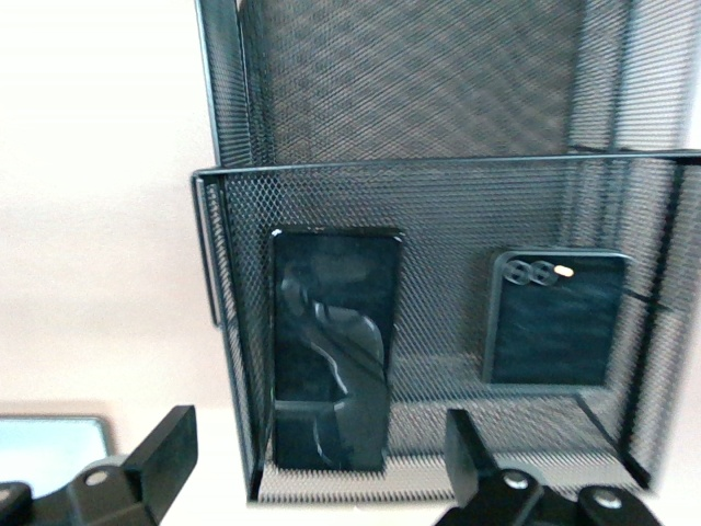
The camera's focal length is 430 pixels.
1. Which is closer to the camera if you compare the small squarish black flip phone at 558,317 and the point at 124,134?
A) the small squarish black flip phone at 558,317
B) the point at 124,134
A) the small squarish black flip phone at 558,317
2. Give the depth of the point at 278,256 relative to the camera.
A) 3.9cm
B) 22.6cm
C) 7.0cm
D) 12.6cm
B) 22.6cm
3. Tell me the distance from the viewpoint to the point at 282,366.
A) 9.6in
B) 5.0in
A) 9.6in
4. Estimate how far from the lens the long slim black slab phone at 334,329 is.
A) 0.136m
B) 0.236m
B) 0.236m
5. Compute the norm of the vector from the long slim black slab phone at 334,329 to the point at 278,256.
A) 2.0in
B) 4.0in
A) 2.0in
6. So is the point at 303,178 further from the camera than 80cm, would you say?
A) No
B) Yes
A) No
